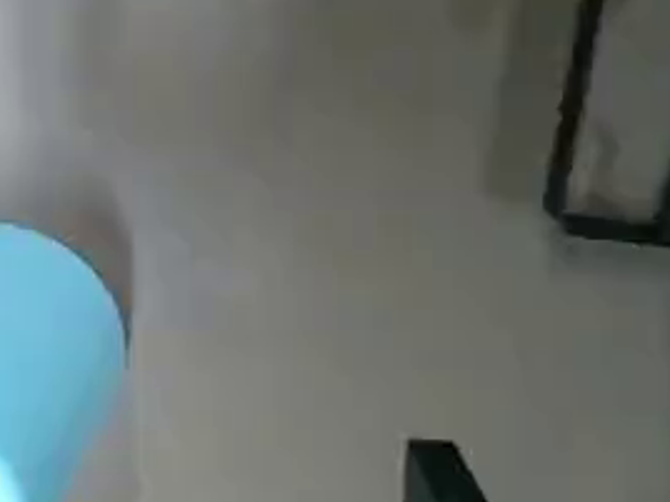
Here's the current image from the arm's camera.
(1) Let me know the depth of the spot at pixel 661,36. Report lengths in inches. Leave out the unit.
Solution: 9.7
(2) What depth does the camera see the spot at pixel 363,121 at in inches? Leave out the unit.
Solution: 9.8
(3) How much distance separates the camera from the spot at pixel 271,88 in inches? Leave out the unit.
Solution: 9.6
